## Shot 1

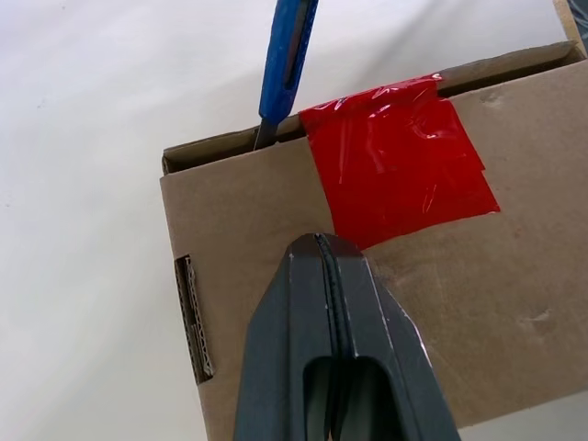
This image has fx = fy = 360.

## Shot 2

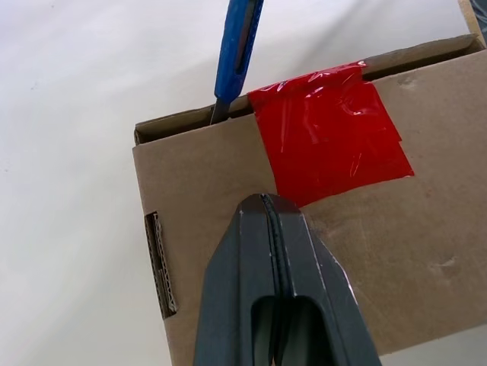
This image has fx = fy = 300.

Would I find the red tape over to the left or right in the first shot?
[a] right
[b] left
[a]
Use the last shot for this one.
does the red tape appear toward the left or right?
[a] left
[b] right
[b]
